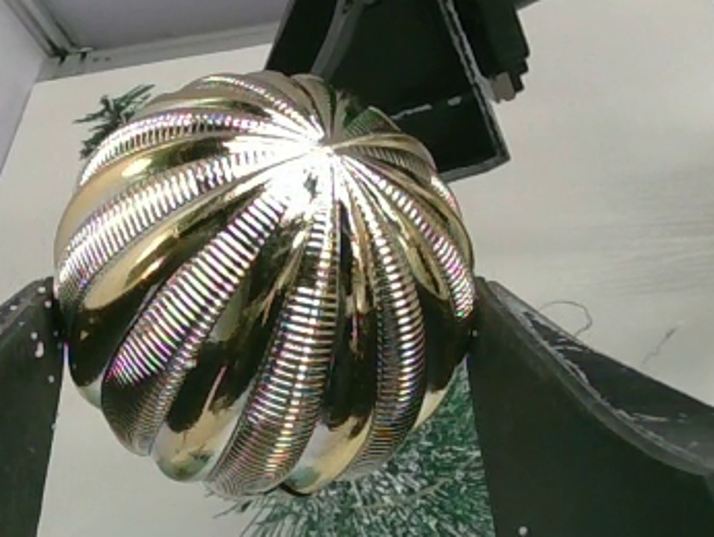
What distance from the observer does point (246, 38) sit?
858mm

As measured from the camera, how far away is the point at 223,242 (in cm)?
12.3

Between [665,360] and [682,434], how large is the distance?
0.504 meters

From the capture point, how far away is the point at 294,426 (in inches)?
5.07

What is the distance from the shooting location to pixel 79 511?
2.000 feet

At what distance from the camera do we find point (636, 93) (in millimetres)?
668

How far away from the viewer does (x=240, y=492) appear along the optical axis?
0.140m

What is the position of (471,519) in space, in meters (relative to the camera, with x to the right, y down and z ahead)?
(0.039, 0.087, 0.294)

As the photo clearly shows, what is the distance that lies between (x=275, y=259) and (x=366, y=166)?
23 millimetres

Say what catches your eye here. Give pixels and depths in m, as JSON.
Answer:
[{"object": "ribbed gold bauble", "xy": [265, 283], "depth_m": 0.123}]

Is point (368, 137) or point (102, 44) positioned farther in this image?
point (102, 44)

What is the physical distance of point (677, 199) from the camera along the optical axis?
2.016 feet

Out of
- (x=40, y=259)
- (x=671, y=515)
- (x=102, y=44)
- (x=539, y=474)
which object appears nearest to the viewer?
(x=671, y=515)

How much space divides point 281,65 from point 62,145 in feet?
1.890

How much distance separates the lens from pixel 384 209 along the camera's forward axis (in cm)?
13.2

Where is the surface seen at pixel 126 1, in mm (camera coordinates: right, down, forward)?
(-266, -308, 891)

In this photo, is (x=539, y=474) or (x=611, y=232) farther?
(x=611, y=232)
